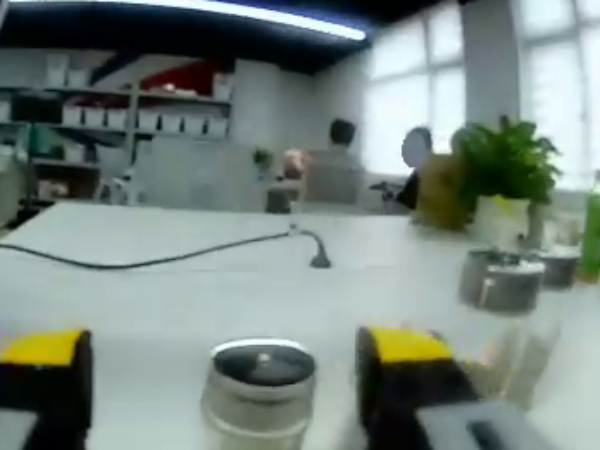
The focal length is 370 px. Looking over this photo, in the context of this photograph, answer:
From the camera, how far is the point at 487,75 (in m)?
2.624

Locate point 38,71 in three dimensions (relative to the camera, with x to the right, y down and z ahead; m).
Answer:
(-3.766, -2.182, 3.871)

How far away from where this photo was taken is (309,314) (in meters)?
0.413

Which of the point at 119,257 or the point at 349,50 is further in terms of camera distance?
the point at 349,50

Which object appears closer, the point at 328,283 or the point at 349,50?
the point at 328,283

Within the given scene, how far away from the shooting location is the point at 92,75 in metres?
4.303

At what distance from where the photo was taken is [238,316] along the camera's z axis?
38.4 cm

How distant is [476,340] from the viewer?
356mm

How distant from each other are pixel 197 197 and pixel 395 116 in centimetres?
312.0

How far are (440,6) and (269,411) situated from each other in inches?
156.52

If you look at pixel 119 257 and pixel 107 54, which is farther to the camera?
pixel 107 54

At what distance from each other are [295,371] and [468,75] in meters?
3.408

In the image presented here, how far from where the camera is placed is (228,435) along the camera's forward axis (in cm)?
12.2

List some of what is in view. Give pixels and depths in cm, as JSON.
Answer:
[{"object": "white table", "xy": [131, 299], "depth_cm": 37.2}]

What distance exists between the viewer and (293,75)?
5563 millimetres

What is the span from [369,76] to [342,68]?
0.817 metres

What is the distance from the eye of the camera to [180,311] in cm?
37.0

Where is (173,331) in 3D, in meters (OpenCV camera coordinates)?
(-0.116, 0.105, 0.319)
